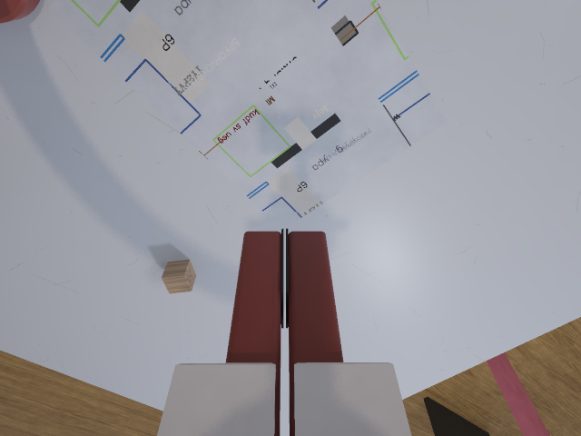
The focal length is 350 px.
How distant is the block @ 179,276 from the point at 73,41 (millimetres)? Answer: 260
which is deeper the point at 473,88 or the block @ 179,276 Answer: block @ 179,276
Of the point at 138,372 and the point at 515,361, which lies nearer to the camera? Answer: point at 138,372
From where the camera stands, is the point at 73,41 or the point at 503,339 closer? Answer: point at 73,41
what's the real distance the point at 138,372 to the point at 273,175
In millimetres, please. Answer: 451
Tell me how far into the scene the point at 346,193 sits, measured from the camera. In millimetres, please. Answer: 395
